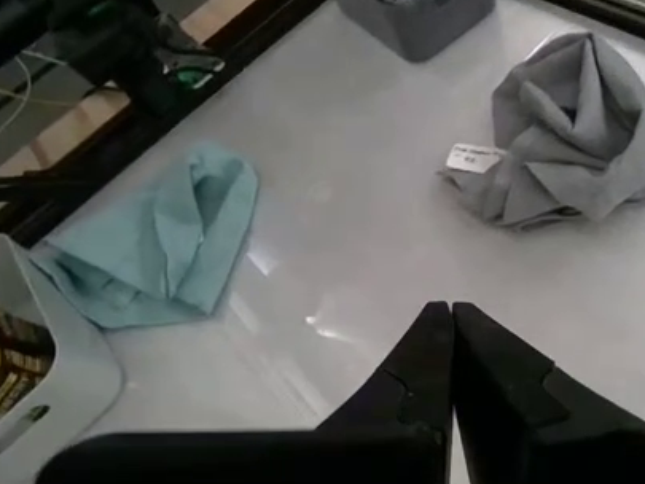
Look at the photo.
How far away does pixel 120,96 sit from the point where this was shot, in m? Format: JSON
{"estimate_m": 0.75}
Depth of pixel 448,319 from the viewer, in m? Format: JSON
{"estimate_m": 0.09}
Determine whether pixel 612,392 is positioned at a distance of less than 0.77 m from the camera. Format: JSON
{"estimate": true}
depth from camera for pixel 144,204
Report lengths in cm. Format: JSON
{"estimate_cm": 56}
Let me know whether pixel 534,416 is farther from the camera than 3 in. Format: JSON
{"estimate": false}
